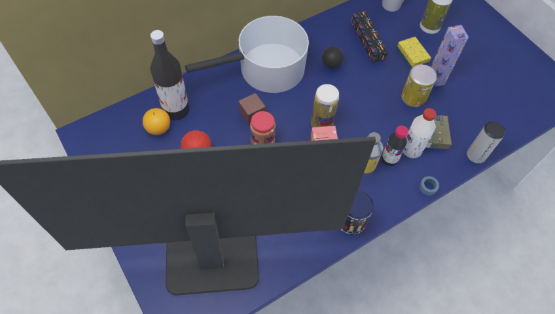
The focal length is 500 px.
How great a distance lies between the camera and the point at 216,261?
3.763 feet

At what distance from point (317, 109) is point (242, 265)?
449mm

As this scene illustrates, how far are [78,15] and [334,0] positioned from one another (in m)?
0.970

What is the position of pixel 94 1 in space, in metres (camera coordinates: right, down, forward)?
(-0.492, -0.418, 1.338)

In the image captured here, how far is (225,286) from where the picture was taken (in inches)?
46.04

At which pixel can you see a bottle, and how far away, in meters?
(395,146), 1.273 meters

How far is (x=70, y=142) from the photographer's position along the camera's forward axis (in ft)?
4.489

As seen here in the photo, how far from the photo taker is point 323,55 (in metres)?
1.488

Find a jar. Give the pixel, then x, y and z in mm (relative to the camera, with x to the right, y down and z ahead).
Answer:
(324,106), at (123, -132, 1292)

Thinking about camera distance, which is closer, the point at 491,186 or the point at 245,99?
the point at 245,99

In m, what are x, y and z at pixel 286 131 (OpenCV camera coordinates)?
(0.025, -0.071, 1.404)

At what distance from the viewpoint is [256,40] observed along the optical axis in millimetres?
1531

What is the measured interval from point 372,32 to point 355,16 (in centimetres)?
8.2

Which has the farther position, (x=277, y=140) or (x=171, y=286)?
(x=277, y=140)

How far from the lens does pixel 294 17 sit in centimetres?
186.1

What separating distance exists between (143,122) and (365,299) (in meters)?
1.005

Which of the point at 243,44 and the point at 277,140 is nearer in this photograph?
the point at 277,140

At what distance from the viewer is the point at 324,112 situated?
131.2 cm

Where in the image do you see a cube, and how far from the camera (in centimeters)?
(250, 107), 137.5 centimeters

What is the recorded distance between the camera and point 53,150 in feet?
6.737
